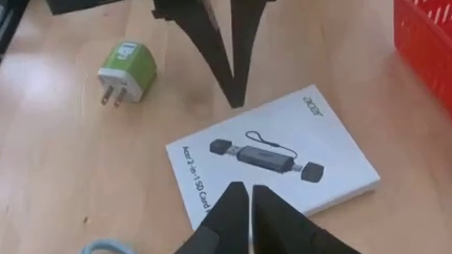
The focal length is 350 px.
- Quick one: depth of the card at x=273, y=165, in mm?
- 221 millimeters
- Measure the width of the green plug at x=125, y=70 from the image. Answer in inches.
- 1.5 inches
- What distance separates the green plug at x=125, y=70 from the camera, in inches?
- 10.6 inches
